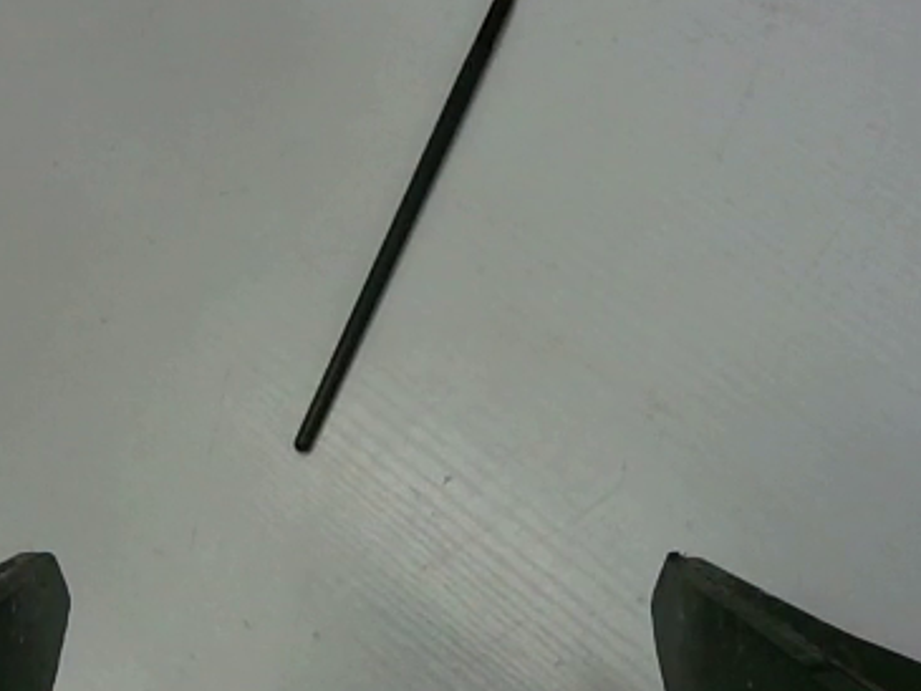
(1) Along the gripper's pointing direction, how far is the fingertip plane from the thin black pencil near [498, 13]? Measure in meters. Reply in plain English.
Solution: Along the tool axis, the thin black pencil near [498, 13] sits beyond the tool tip by 0.192 meters.
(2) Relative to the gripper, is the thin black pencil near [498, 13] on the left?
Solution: no
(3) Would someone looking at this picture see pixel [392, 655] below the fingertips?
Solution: Yes.
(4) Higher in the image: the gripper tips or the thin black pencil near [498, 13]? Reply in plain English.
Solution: The thin black pencil near [498, 13] is higher in the image.
